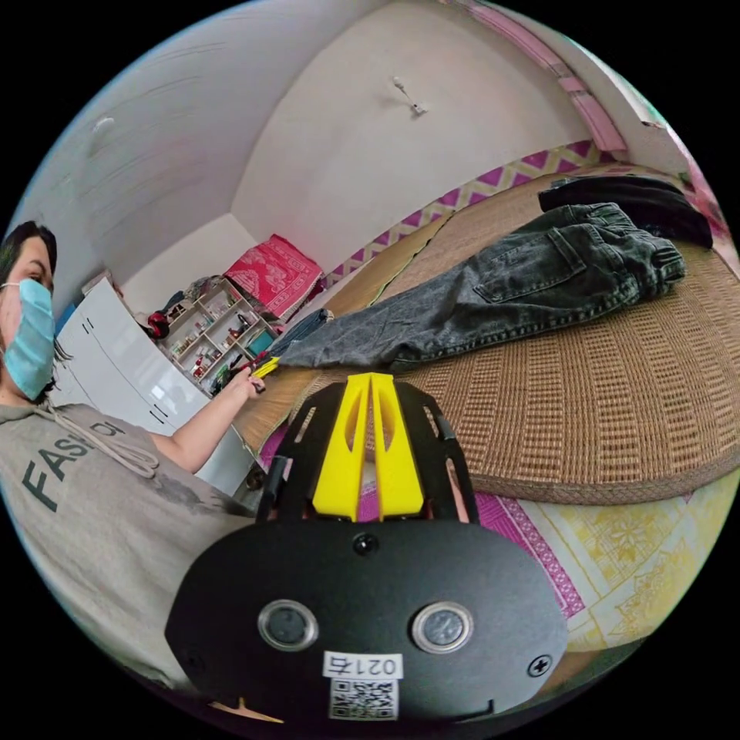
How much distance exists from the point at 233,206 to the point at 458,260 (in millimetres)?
5694

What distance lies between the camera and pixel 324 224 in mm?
3346

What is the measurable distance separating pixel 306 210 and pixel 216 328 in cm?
291.6

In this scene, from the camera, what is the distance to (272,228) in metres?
3.802

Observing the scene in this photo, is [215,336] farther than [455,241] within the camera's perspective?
Yes

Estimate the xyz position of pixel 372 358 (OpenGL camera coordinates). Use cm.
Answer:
(0.5, 6.5, -69.1)

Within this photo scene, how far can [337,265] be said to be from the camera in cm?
400.5

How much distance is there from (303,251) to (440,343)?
184.39 inches

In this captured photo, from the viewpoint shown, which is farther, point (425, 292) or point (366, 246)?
point (366, 246)

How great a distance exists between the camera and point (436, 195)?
2.215m

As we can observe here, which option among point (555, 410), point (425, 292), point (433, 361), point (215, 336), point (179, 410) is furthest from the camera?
point (215, 336)

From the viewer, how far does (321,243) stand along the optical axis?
146.97 inches

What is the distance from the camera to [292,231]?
3717 mm

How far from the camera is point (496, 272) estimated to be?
1.857ft

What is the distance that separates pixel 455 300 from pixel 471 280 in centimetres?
11.5

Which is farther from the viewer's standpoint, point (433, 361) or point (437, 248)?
point (437, 248)

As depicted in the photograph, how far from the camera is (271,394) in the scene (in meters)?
1.232

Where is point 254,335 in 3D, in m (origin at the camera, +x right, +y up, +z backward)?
(-2.490, 0.915, -4.250)

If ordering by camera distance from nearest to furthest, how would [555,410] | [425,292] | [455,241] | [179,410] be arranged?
[555,410] → [425,292] → [455,241] → [179,410]

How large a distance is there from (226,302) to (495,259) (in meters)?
4.879

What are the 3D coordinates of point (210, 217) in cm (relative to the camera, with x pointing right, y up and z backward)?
(-364.8, 365.1, -334.6)

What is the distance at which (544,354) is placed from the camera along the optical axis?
346 millimetres

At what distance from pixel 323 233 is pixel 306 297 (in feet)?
4.360
